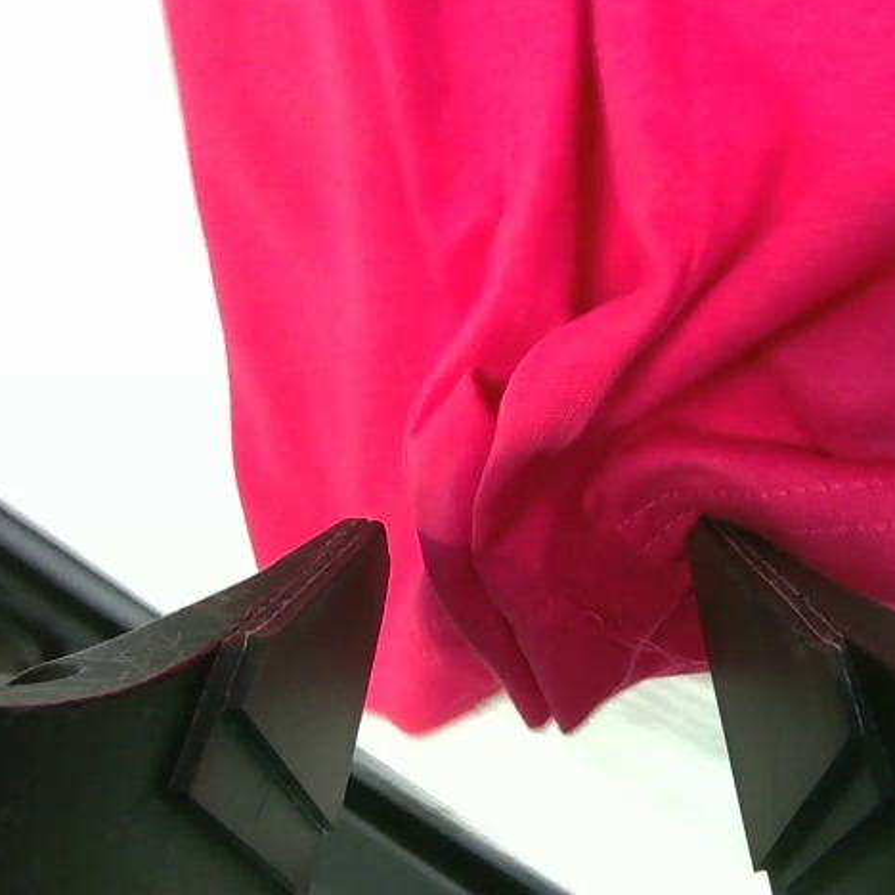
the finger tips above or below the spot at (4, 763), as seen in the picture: above
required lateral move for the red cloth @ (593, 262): right
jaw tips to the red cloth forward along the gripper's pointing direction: 1.0 in
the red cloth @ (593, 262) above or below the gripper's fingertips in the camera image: above
